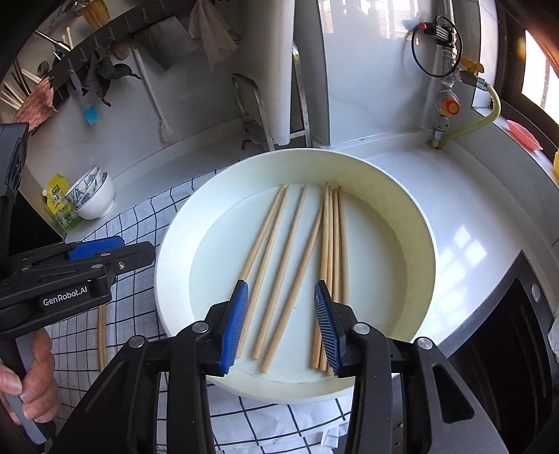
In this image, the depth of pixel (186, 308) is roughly 0.217 m.
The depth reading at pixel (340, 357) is 0.066 m.
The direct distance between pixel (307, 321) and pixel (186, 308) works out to 0.135 m.
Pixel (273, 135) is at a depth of 0.306 m.
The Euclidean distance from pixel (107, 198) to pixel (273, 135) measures 0.430 m.
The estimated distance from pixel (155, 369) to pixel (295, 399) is 0.102 m.
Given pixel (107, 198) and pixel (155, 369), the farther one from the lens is pixel (107, 198).
